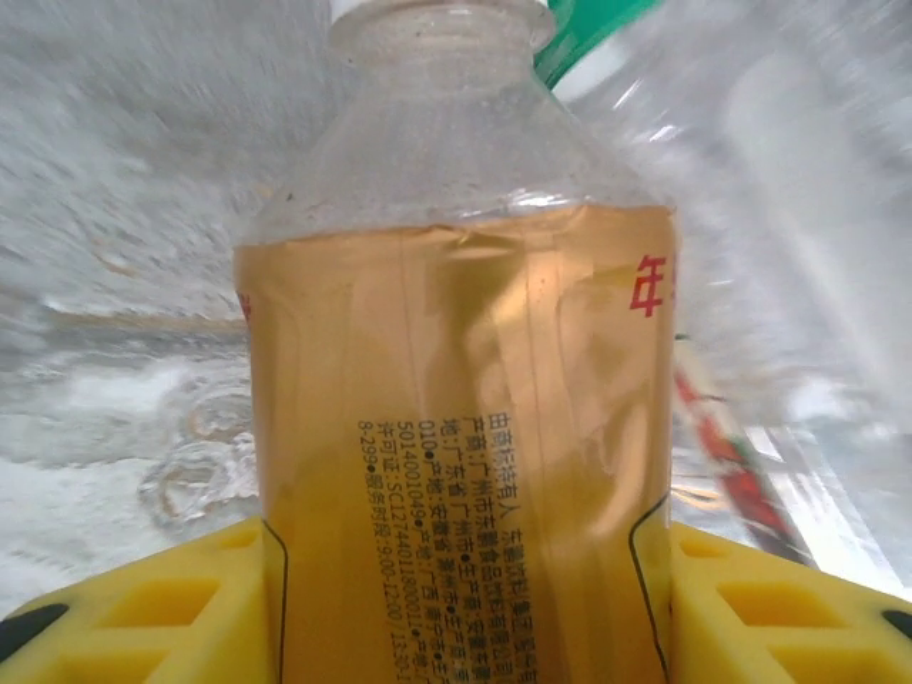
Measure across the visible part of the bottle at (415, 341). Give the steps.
Physical size ≈ 5.3 cm
Opposite edges: (251, 341), (671, 341)
Apparent size = 671 - 251 = 420 px
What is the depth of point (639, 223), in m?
0.069
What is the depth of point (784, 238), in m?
0.182
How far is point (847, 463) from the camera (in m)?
0.193
